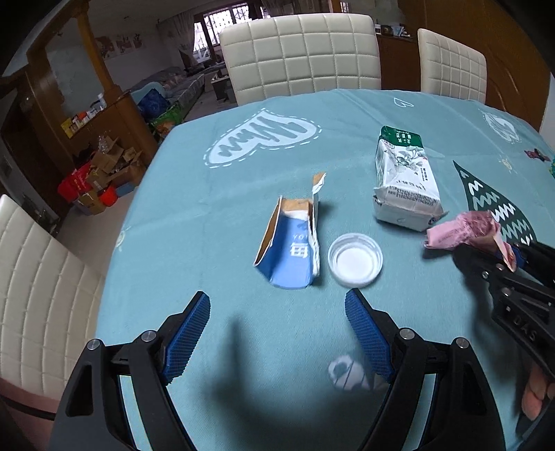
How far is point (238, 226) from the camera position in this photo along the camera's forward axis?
19.2 centimetres

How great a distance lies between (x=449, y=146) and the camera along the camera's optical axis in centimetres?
21.5

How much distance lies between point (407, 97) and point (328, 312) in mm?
467

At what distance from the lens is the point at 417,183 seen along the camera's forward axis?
0.457 ft

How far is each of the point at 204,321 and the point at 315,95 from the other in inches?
16.78

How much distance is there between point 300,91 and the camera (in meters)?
0.453

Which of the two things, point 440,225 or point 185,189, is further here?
point 185,189

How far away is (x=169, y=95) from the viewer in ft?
6.988

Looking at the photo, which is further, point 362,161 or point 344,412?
point 362,161

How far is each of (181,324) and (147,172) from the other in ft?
1.043

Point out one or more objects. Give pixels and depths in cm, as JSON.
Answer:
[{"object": "green-and-white pack", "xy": [402, 180], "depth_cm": 13.9}, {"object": "torn blue carton", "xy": [291, 250], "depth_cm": 16.5}, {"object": "tablecloth", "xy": [215, 215], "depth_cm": 20.6}]

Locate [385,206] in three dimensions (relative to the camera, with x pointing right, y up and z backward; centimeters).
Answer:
(8.1, 2.2, -14.4)

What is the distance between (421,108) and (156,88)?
8.936 feet

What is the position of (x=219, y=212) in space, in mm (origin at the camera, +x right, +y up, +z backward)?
(-58, 23, -207)

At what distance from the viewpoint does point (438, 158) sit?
203 mm

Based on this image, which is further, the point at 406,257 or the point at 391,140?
the point at 391,140

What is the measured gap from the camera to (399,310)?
12.5 centimetres

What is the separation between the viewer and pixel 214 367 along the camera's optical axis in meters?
0.124
